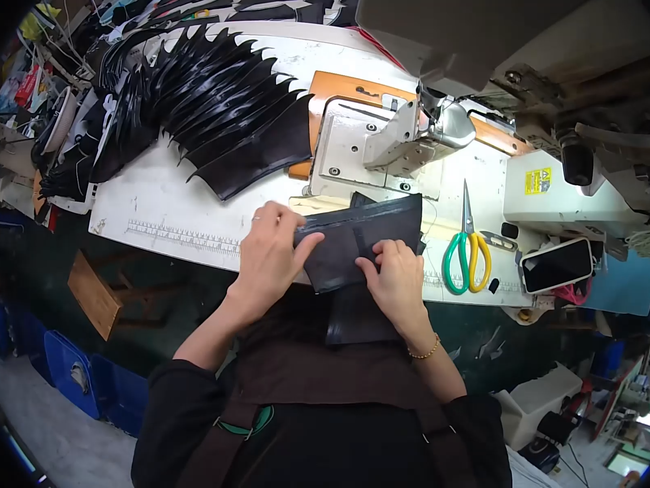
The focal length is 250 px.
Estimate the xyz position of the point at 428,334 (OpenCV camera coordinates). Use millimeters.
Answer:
(133, 119, 292)

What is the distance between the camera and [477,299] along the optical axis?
381mm

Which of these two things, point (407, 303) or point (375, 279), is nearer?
point (407, 303)

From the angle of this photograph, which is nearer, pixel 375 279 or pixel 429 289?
pixel 375 279

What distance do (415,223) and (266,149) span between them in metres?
0.250

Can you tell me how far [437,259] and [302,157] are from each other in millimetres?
268

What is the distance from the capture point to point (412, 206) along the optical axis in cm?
36.5

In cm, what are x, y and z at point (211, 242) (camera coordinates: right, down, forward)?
(-17.6, -0.1, 35.8)

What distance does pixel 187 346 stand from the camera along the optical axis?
10.98 inches

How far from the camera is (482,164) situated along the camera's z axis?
1.231 ft

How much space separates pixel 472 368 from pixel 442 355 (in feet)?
4.150

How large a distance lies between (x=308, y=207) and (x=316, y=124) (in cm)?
13.4

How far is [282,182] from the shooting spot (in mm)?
370

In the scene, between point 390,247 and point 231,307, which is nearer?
point 231,307

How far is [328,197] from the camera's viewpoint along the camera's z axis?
1.219 feet

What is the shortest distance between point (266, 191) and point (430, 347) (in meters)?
0.324

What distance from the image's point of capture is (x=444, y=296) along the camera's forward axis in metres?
0.378

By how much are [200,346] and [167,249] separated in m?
0.174

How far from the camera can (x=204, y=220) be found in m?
0.359

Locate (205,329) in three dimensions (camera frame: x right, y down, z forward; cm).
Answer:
(-15.1, 10.8, 27.7)

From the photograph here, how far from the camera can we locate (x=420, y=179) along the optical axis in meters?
0.367
